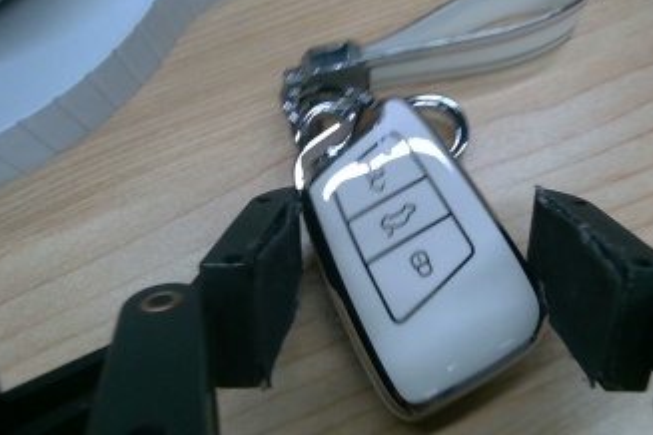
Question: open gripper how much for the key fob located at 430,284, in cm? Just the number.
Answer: 3.4

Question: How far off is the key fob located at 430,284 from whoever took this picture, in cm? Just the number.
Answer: 8.1

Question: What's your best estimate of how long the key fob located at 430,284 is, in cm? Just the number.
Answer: 5.4

